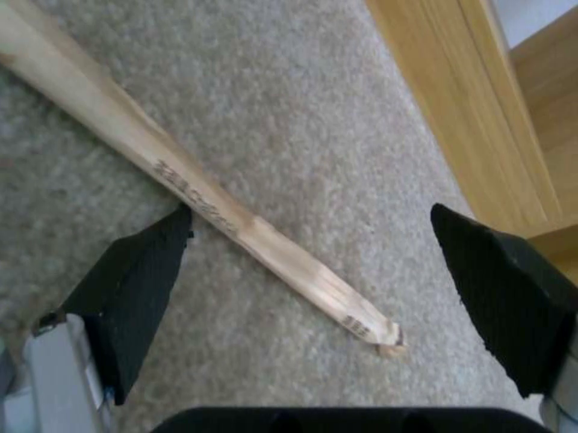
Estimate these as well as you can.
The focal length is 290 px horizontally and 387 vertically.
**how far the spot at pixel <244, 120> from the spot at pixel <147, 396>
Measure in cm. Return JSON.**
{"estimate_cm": 10.2}

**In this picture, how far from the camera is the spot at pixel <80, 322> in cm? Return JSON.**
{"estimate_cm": 6.3}

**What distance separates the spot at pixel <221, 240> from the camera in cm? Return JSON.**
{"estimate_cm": 12.5}

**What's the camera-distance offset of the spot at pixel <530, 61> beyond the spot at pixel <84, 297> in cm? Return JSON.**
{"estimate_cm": 50.2}

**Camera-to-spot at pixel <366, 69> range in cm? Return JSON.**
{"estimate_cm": 27.7}

